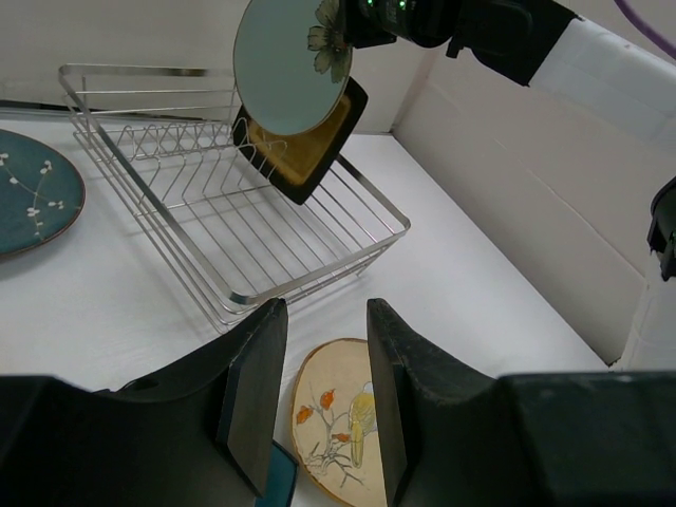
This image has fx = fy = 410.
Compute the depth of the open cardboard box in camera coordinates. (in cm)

No open cardboard box in view.

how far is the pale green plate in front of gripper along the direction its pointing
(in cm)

Approximately 38.7 cm.

